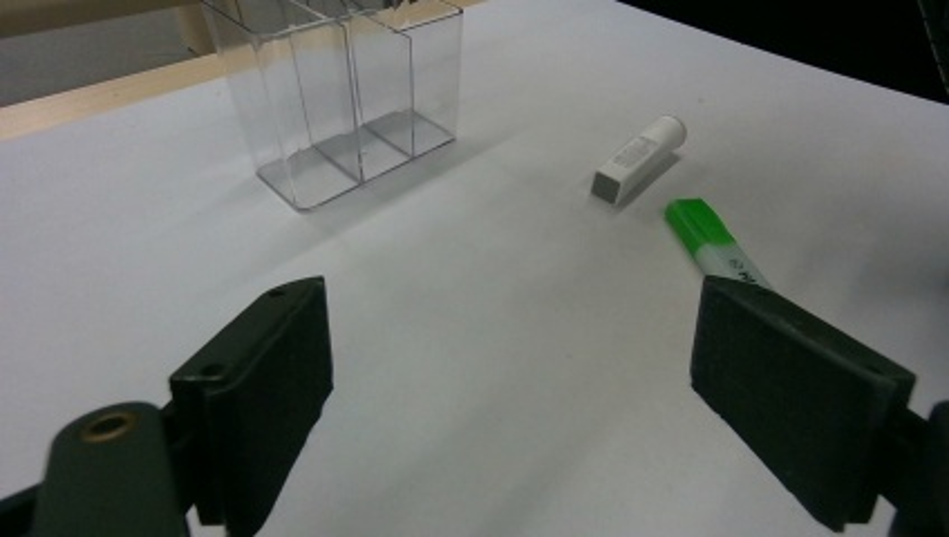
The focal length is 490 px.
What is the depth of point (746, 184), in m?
0.330
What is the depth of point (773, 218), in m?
0.308
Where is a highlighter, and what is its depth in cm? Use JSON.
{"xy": [719, 249], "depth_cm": 26.1}
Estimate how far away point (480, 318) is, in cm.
23.7
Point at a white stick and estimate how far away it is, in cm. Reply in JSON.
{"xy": [636, 157], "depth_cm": 30.6}
